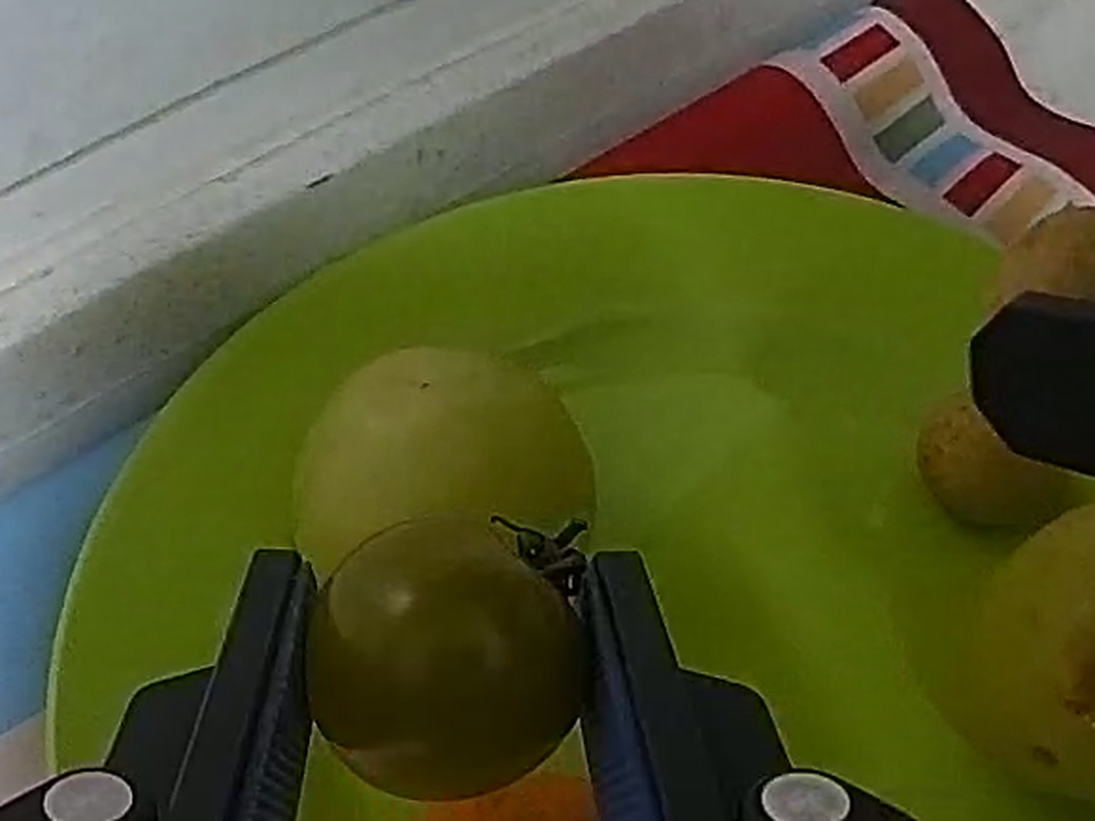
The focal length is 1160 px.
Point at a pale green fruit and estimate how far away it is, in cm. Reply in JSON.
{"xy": [440, 444], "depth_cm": 17.3}
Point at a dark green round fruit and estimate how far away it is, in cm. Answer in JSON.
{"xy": [450, 680], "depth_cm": 10.1}
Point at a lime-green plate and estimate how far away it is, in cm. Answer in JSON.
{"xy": [761, 331], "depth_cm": 23.2}
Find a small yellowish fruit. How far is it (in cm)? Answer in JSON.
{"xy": [969, 472], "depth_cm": 19.0}
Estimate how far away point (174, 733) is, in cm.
9.1
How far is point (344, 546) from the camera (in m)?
0.172
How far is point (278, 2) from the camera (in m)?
0.214
